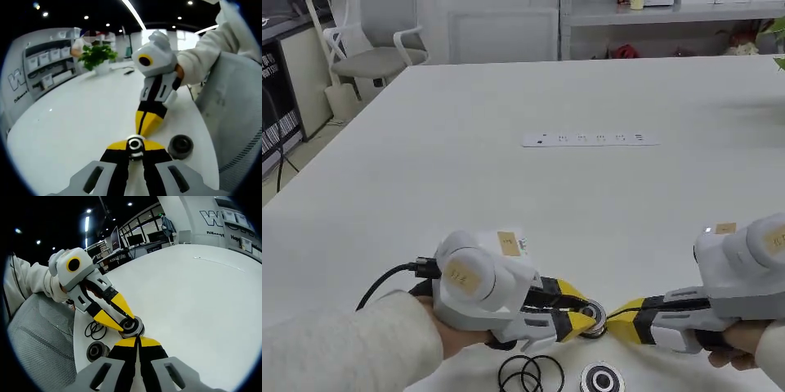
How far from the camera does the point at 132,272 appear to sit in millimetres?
397

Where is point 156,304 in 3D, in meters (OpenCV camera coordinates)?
(0.044, 0.016, 0.177)

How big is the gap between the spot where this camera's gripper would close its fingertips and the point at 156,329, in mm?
32

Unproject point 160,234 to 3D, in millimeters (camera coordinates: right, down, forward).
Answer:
(920, -2226, 2414)

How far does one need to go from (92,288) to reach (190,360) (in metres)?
0.209

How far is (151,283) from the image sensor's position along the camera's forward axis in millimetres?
251

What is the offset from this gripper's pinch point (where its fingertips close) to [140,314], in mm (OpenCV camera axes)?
(6, -26, 43)

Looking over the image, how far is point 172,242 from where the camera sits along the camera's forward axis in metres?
1.917

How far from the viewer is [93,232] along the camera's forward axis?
3214 millimetres

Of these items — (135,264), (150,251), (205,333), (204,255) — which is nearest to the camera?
(205,333)

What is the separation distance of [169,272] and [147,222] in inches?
161.68

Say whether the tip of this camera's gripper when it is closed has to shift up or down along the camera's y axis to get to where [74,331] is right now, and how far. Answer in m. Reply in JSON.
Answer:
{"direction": "down", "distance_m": 0.039}

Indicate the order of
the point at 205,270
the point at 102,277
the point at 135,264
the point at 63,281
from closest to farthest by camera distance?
the point at 63,281 < the point at 102,277 < the point at 205,270 < the point at 135,264

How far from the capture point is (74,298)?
0.439ft

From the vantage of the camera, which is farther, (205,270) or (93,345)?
(205,270)

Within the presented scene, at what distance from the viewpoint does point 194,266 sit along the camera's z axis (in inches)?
9.92

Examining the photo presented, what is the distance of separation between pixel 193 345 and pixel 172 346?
0.102ft

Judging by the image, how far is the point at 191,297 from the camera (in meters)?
0.153

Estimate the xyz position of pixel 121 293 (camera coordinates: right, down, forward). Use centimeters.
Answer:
(-4.2, -1.1, 26.8)

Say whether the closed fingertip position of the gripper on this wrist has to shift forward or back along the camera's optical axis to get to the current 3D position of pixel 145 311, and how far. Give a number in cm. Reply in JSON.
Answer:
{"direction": "forward", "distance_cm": 4.5}

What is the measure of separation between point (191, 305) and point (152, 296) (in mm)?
91

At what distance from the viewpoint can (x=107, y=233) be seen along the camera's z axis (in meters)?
4.058

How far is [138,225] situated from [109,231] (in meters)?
1.863

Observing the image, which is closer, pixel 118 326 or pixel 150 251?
pixel 118 326

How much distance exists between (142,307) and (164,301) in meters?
0.048

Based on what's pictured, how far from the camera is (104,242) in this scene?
4433mm

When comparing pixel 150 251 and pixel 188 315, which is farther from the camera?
pixel 150 251
